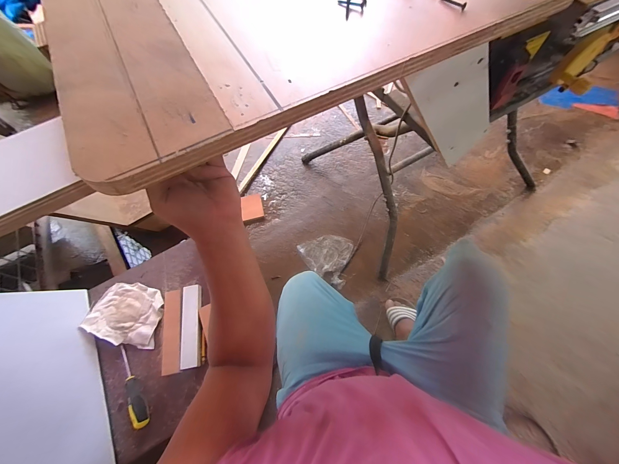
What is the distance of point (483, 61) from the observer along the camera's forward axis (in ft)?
1.29

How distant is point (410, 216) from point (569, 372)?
698mm

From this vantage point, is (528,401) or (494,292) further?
(528,401)

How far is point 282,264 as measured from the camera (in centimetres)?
109.2

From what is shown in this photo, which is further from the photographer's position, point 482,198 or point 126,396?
point 482,198

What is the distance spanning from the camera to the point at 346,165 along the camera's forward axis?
129.6 cm

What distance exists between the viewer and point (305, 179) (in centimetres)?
126.5

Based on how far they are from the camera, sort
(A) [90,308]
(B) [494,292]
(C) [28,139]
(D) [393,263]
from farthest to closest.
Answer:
(D) [393,263] → (A) [90,308] → (B) [494,292] → (C) [28,139]

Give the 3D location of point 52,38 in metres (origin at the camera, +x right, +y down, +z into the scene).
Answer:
(-0.292, -0.219, 0.300)

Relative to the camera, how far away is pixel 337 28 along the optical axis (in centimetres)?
29.7

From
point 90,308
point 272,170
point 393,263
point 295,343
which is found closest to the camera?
point 295,343

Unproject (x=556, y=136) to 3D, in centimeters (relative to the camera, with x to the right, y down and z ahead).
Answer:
(149.5, -58.1, 160.3)

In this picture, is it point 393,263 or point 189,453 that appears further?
point 393,263

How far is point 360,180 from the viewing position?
4.141ft

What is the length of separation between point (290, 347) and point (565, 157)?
1586 millimetres

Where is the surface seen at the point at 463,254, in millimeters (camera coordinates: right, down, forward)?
(296, 43, 509)

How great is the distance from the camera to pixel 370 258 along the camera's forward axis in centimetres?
109.2

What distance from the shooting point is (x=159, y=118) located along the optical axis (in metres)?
0.24

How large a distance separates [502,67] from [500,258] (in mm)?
786

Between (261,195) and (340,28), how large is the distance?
0.98m

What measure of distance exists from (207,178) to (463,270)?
0.46 metres

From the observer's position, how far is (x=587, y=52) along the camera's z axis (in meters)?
0.53

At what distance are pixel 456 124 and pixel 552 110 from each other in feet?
4.24
